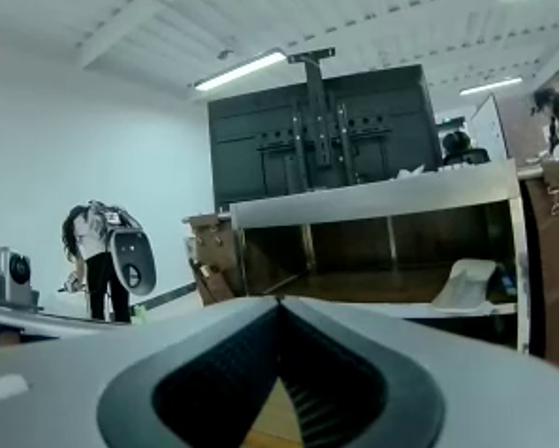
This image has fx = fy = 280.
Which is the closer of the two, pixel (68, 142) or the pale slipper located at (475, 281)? The pale slipper located at (475, 281)
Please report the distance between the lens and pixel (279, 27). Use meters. Around 2.600 m
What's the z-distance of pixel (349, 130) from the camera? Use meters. Around 1.233 m
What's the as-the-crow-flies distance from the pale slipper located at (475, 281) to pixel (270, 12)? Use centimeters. Around 287.5 cm
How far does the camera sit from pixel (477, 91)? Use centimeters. Around 431.5 cm
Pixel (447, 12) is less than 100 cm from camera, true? No
